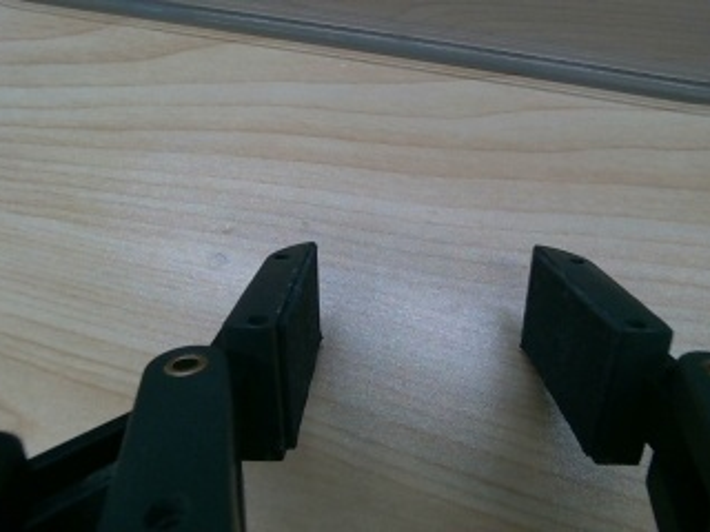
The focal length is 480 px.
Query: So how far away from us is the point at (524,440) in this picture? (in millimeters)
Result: 100 mm
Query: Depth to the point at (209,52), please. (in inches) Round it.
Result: 6 in
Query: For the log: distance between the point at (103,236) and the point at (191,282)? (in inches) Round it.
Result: 1 in
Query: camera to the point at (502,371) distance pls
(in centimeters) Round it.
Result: 11 cm
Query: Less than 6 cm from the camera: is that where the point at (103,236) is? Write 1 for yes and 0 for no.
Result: 0
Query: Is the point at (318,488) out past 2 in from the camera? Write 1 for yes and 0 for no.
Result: 1
